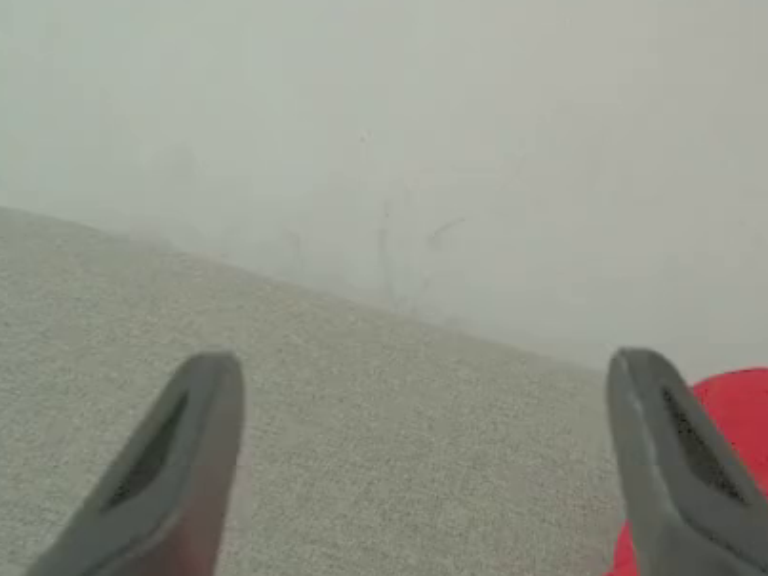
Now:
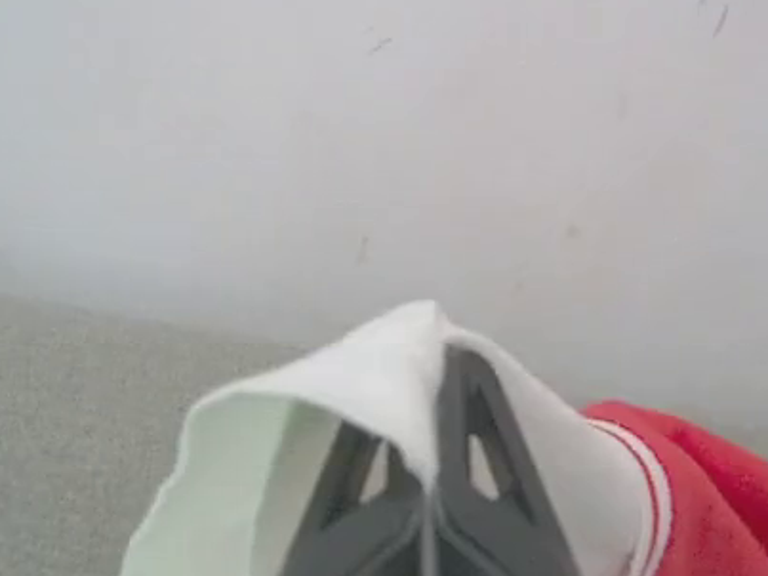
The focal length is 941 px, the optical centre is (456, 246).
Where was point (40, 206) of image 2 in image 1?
[500, 274]
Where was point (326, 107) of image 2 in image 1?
out of view
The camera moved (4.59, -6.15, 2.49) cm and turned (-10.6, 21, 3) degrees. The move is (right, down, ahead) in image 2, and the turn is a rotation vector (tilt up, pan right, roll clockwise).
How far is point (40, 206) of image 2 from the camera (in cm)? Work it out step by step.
In image 1: (500, 274)
Lens distortion: small
With the camera's turn undone = (500, 274) rotated by (10.6, -21, -3) degrees = (139, 101)
Parallax in y = 101 - 206 = -105 px
Pixels from centre = 101 - 246 = -145 px
Depth = (focal length * move down - pixels from centre * move ahead) / parallax = (941 * (-6.15) - (-145) * 2.49) / (-105) = (-5787.15 - (-361.05)) / (-105) = -5426.1 / (-105) = 51.7 cm
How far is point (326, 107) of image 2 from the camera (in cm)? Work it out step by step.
In image 1: out of view, so can't triangulate
Depth ~ 50.1 cm
